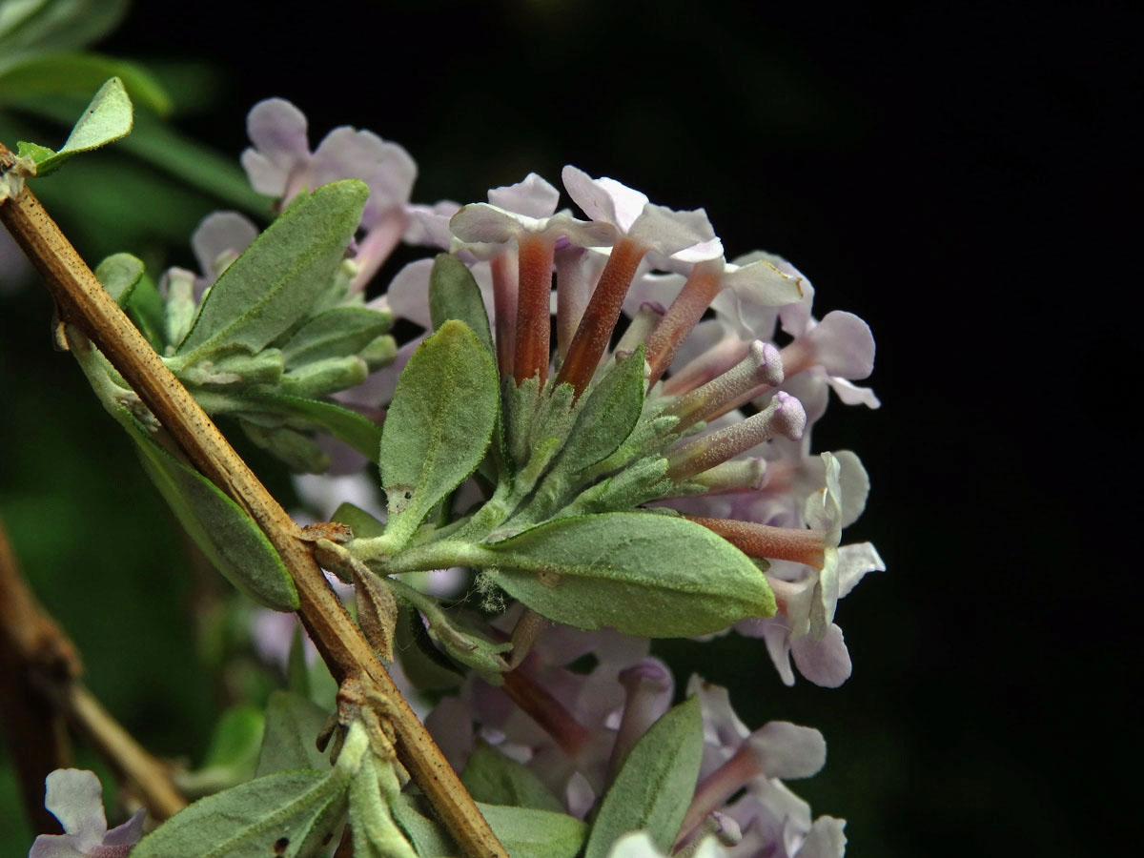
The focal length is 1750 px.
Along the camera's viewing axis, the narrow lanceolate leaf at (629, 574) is 9.6 cm out.
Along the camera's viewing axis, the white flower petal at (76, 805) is 9.8 cm out.
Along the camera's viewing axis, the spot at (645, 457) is 10.3 cm out.
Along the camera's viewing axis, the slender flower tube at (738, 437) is 10.4 cm out.
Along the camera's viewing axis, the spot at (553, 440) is 10.1 cm out.
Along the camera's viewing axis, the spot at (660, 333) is 10.7 cm out.
